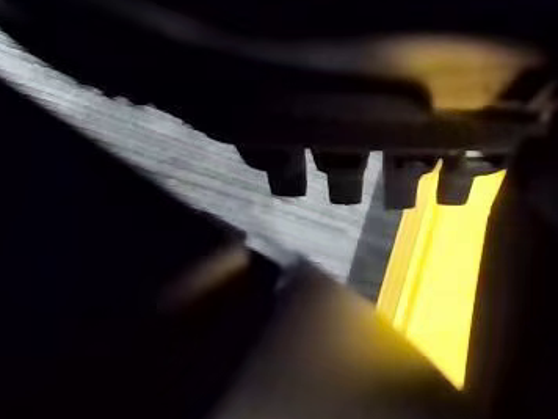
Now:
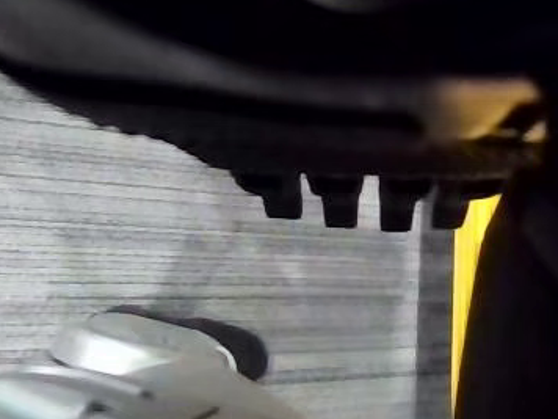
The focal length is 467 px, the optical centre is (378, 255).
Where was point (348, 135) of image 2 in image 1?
on the gripper
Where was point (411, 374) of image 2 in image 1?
hidden
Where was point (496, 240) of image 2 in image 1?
on the gripper
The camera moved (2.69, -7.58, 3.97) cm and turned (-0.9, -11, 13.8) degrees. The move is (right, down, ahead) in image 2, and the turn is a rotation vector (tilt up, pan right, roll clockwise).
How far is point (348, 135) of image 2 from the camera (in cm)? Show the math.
Match in image 1: it moves with the camera, so can't triangulate
Depth ~ 6.3 cm
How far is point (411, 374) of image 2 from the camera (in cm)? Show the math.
Match in image 1: hidden, so can't triangulate
Depth ~ 72.2 cm
